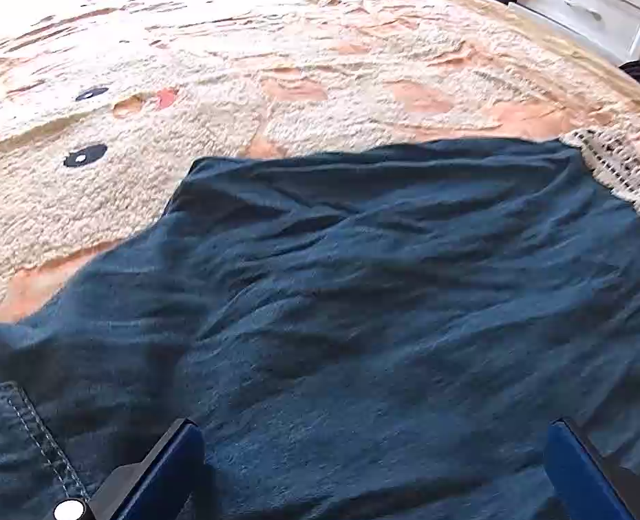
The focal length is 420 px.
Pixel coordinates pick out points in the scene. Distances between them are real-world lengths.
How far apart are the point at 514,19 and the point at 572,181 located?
0.52 meters

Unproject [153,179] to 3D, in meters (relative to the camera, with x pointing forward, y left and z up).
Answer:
(0.213, 0.089, 0.045)

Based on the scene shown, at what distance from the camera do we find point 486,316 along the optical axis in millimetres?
147

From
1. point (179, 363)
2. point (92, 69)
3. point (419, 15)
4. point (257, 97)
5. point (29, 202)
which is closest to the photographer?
point (179, 363)

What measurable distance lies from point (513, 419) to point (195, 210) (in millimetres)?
143

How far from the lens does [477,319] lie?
14.6 cm

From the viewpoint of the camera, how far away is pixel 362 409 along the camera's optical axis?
0.12m

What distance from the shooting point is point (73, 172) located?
0.22 m

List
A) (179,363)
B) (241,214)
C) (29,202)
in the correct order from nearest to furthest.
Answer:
(179,363), (241,214), (29,202)

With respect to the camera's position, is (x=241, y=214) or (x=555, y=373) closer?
(x=555, y=373)

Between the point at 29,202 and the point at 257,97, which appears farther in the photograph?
the point at 257,97

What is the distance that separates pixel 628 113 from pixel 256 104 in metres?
0.40

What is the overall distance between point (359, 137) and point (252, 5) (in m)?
0.39

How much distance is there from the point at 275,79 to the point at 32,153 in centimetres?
18.6

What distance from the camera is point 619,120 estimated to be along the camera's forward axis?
0.35m

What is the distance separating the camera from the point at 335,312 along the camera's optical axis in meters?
0.14

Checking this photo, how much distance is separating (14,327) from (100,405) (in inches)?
1.87

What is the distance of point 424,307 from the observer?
5.90 inches

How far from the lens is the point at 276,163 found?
19.0 centimetres

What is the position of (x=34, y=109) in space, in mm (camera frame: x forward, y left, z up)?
(289, 249, 136)

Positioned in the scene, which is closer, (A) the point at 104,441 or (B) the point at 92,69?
(A) the point at 104,441

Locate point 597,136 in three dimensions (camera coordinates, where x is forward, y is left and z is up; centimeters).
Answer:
(23.9, -18.7, 9.2)

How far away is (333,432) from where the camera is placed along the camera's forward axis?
4.52 inches
